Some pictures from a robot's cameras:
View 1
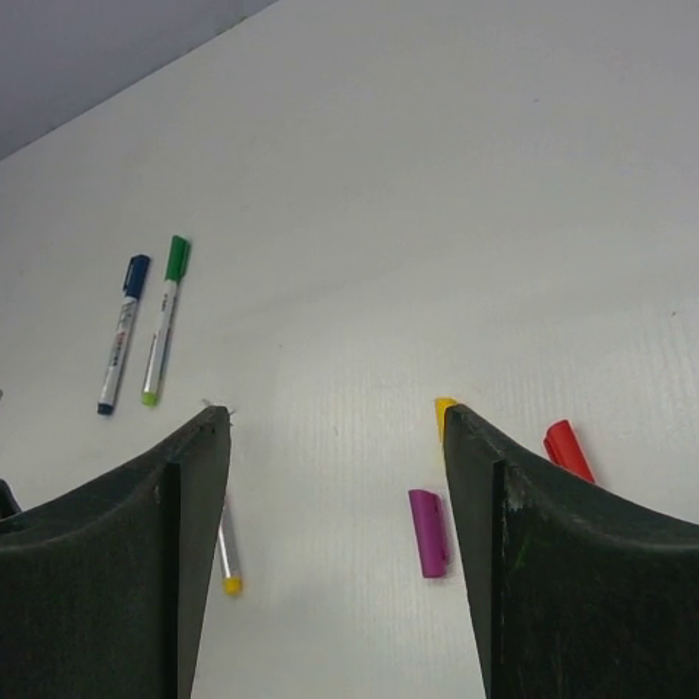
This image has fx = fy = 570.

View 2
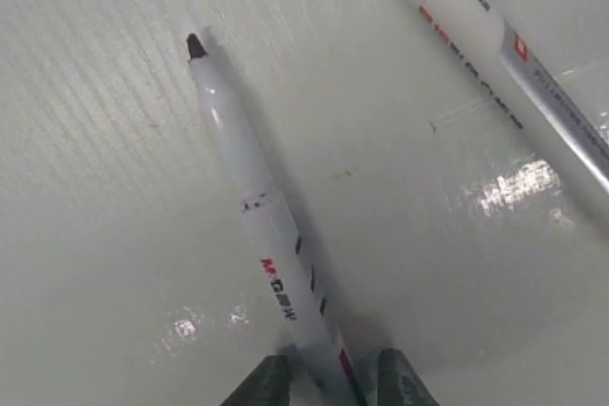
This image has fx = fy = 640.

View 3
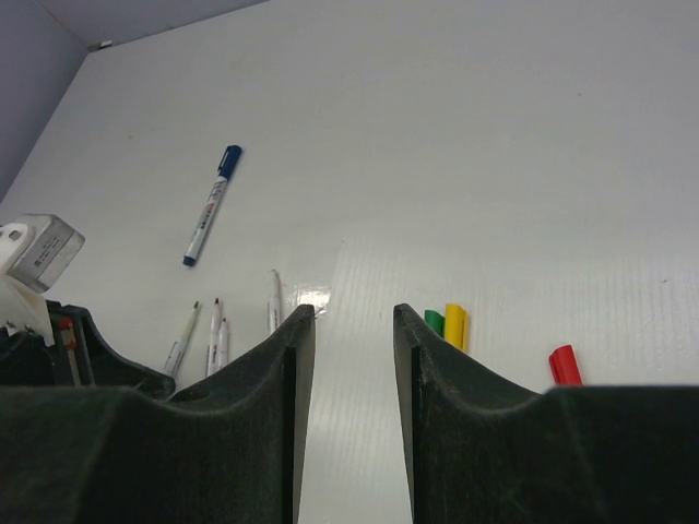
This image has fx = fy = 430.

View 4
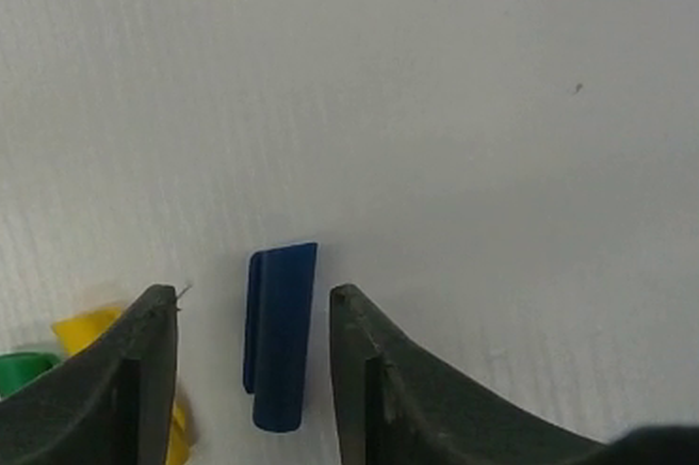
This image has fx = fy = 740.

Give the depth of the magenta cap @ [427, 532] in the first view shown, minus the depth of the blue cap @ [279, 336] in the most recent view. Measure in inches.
4.4 inches.
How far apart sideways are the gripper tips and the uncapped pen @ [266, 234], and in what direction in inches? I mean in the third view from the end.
0.5 inches left.
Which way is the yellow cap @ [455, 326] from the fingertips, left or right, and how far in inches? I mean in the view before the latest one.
2.6 inches right.
